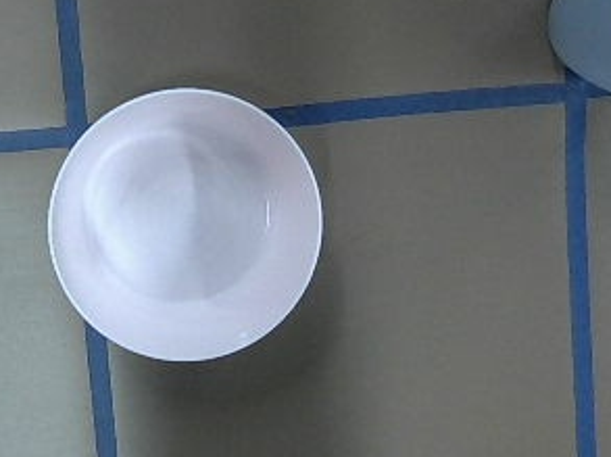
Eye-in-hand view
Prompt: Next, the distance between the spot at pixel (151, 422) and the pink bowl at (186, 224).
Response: 10.0 cm

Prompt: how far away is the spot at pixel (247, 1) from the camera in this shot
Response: 45.3 cm

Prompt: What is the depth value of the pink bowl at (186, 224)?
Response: 46.0 cm

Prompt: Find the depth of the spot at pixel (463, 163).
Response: 48.4 cm

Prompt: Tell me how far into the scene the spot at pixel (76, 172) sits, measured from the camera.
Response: 42.6 cm

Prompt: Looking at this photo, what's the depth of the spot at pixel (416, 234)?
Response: 48.5 cm

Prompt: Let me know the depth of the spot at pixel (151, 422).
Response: 47.4 cm

